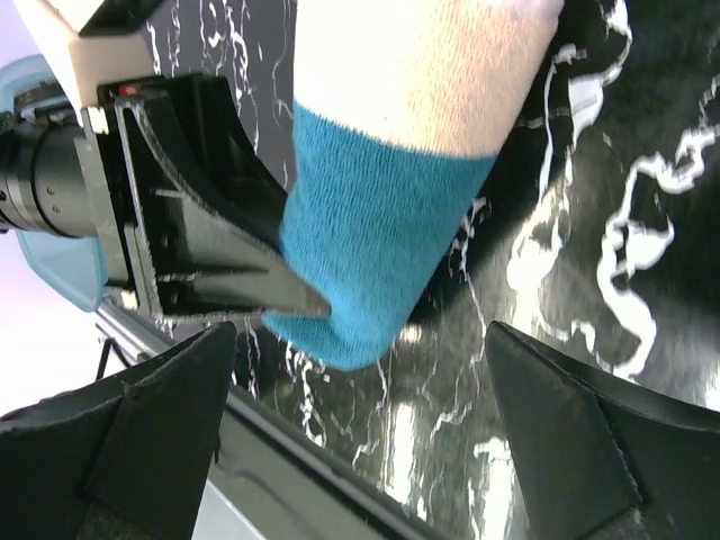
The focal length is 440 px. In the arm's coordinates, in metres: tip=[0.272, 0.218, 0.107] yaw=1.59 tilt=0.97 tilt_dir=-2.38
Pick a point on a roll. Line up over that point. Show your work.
Roll: pixel (388, 214)
Spot straight below the gripper: (497, 283)
Error right in the picture ~ -0.011 m
Error up in the picture ~ 0.037 m
Picture right, in the arm's axes = (cos(yaw), sin(yaw)) = (cos(1.59), sin(1.59)) = (-0.019, 1.000)
Picture up, in the arm's axes = (-sin(yaw), cos(yaw)) = (-1.000, -0.019)
Move = error right * picture right + error up * picture up = -0.011 * (-0.019, 1.000) + 0.037 * (-1.000, -0.019) = (-0.037, -0.012) m
Target = tip + move = (0.272, 0.218) + (-0.037, -0.012) = (0.235, 0.206) m
Distance to move = sqrt((-0.037)**2 + (-0.012)**2) = 0.039 m
Lined up to begin with (within 0.02 m)? 0.039 >= 0.02, so no
